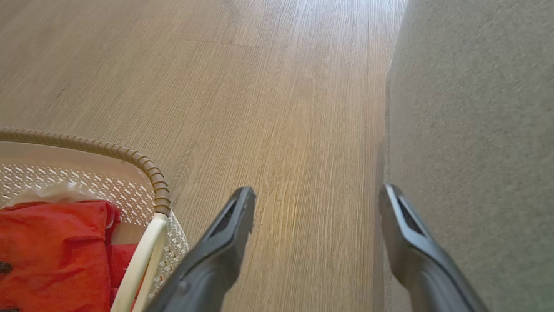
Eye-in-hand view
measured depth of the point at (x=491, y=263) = 0.116 metres.
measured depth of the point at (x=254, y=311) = 0.349 metres.
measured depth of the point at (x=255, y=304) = 0.352 metres.
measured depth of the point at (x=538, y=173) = 0.100 metres.
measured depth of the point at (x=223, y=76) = 0.540 metres.
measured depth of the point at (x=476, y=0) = 0.164 metres.
